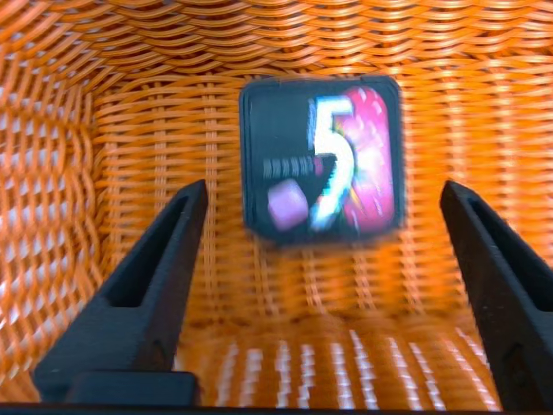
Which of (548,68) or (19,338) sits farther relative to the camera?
(548,68)

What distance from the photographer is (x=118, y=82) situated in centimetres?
19.2

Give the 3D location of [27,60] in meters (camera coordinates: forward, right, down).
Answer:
(0.159, -0.104, -0.061)

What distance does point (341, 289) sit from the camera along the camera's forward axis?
0.185 m

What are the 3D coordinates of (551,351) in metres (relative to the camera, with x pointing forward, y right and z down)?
(0.065, 0.050, 0.026)

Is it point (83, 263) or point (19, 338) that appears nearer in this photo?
point (19, 338)

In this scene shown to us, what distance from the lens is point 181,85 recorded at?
0.189 meters

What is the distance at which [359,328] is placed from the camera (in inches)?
7.00

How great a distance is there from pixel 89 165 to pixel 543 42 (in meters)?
0.228

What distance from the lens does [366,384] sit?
0.488 feet

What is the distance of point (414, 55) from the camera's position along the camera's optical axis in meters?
0.179

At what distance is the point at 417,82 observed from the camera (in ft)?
0.597

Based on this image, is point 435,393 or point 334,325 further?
point 334,325

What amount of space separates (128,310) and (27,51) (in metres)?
0.138

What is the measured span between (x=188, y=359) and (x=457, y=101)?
17.8 cm

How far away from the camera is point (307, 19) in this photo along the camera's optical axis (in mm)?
158

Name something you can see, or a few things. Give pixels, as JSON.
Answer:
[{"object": "small dark food box", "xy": [322, 158]}]

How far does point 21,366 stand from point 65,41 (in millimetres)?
134
